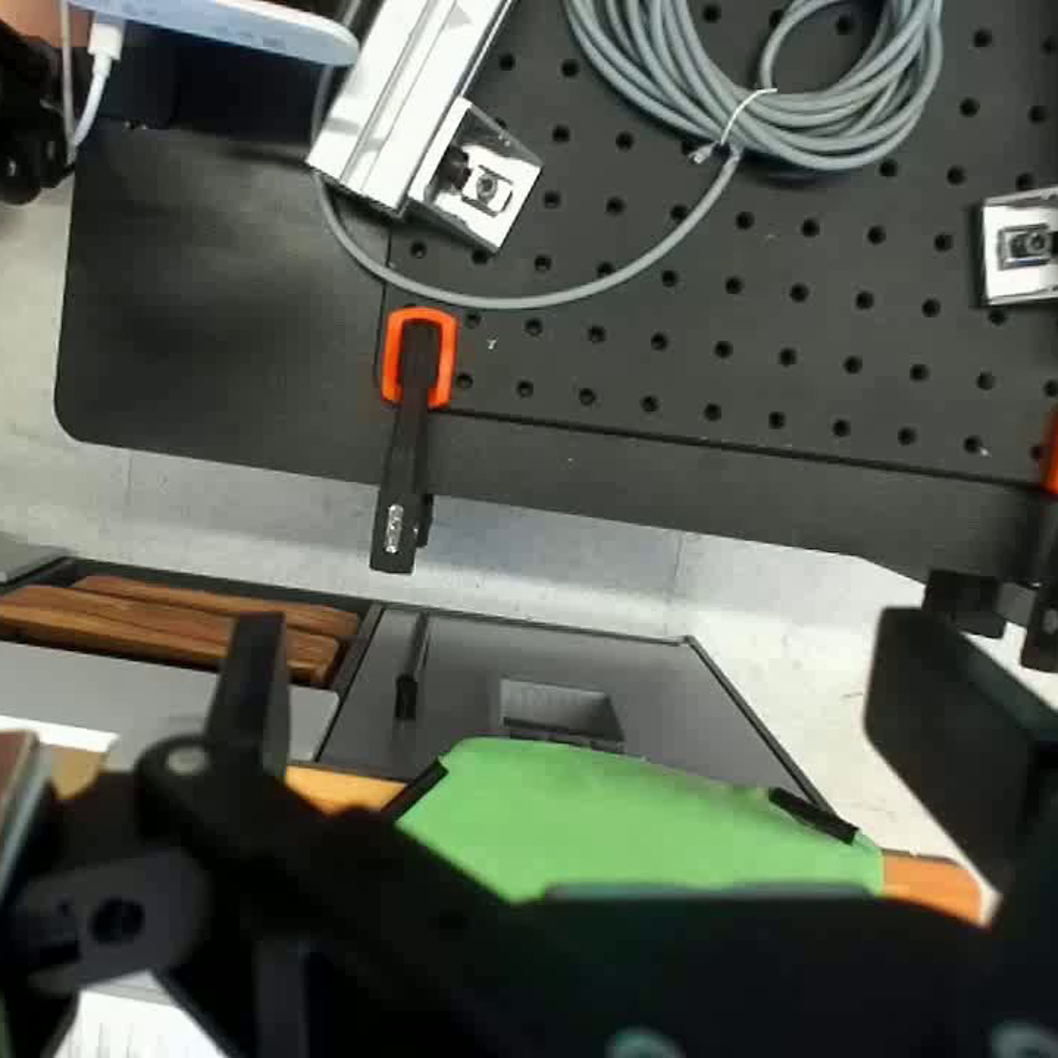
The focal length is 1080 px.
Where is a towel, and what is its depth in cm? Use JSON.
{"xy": [625, 823], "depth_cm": 59.8}
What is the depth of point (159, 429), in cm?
48.6
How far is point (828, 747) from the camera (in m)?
1.146
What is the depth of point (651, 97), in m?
0.417
